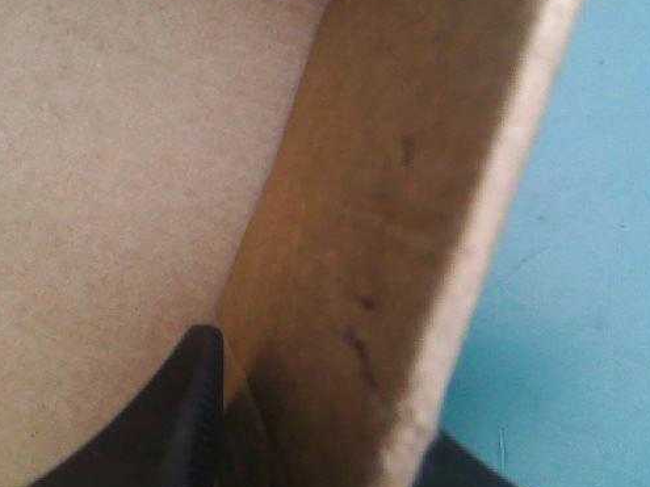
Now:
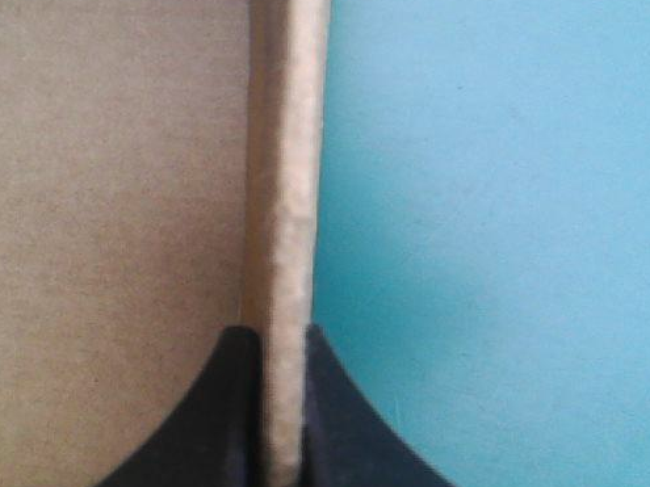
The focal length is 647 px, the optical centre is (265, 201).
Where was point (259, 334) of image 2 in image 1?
on the gripper
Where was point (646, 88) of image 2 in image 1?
out of view
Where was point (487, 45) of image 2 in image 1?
[639, 2]
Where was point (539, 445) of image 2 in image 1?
out of view
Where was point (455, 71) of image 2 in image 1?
[595, 31]
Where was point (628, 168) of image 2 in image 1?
out of view
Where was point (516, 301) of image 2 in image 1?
out of view
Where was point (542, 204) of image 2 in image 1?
out of view
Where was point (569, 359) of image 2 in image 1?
out of view
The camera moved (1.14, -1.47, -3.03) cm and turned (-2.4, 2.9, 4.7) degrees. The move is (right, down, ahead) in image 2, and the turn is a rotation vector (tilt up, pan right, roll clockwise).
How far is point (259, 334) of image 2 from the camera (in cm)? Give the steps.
Same point in image 1: it moves with the camera, so can't triangulate
Depth by eye ≈ 10.9 cm
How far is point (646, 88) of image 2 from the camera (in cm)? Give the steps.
Same point in image 1: out of view, so can't triangulate
Depth by eye ≈ 17.8 cm
